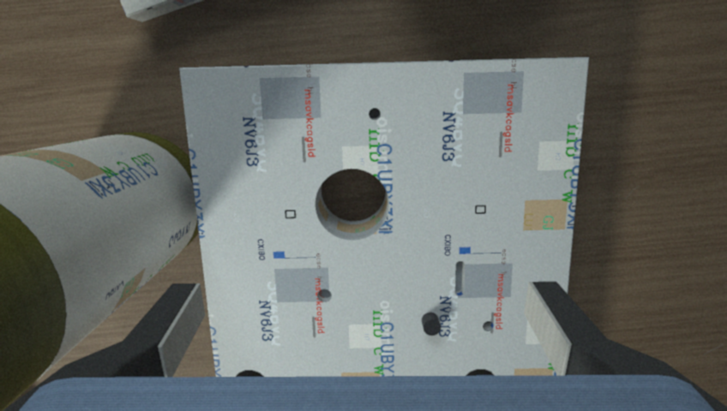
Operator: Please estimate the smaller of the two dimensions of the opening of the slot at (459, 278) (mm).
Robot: ~4 millimeters.
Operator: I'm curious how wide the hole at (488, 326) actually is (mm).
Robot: ~5 millimeters.
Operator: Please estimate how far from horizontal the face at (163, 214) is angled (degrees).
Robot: ~90 deg.
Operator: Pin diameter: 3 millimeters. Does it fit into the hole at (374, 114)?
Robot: Yes.
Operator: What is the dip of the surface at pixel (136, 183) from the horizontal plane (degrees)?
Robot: ~90 deg.
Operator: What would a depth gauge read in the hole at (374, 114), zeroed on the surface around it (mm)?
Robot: ~10 millimeters.
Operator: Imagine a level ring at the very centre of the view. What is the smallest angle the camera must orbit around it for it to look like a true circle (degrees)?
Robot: ~14 deg.
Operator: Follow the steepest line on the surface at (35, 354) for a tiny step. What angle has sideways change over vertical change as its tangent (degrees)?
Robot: ~0 deg.
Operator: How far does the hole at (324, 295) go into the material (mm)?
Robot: ~4 millimeters.
